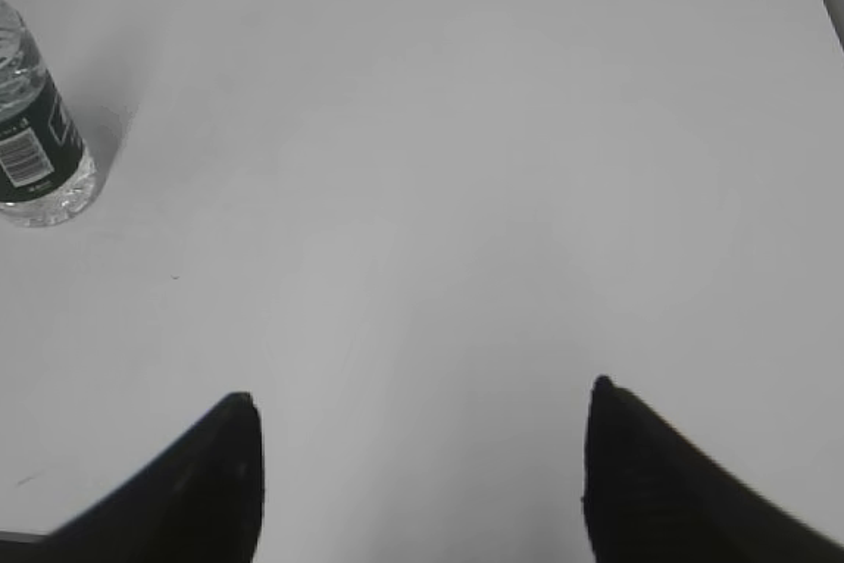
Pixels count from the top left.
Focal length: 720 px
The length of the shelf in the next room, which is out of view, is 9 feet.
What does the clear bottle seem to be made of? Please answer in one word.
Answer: Plastic
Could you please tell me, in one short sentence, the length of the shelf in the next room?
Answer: The shelf in the next room is 9 feet long.
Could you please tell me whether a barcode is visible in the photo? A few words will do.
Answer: Yes, it is.
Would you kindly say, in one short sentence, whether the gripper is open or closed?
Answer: The gripper is open.
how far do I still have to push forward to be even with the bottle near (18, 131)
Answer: around 263 millimetres
